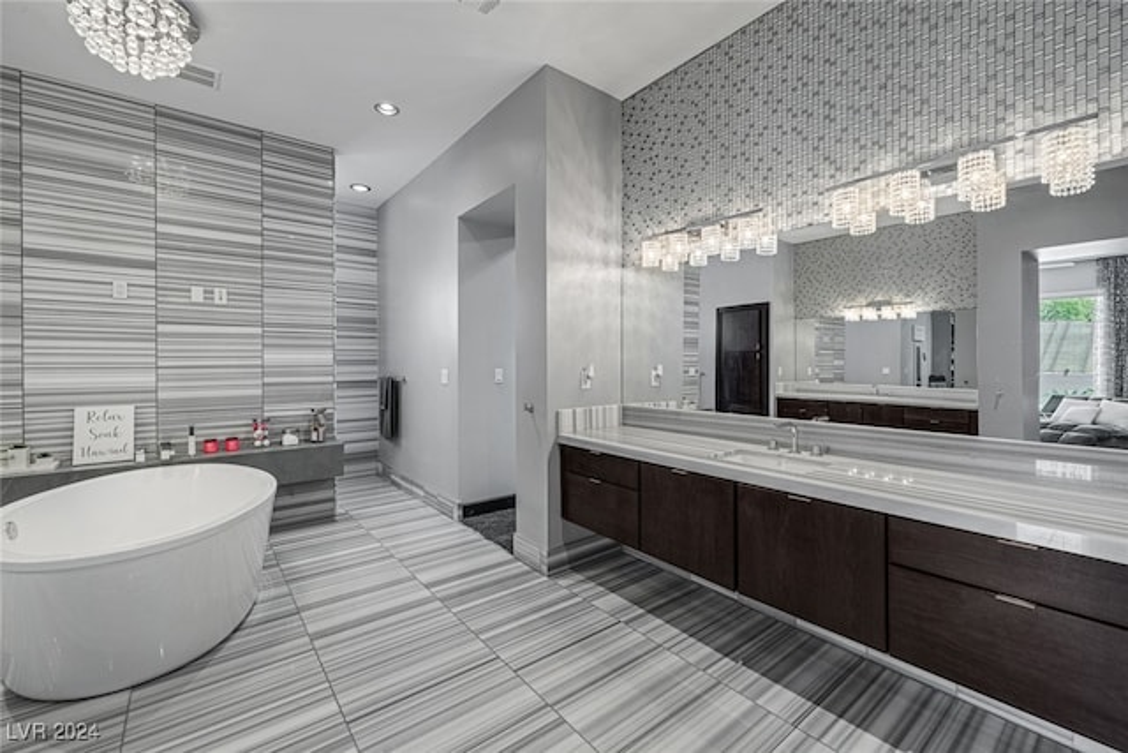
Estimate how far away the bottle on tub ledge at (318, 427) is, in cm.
392.1
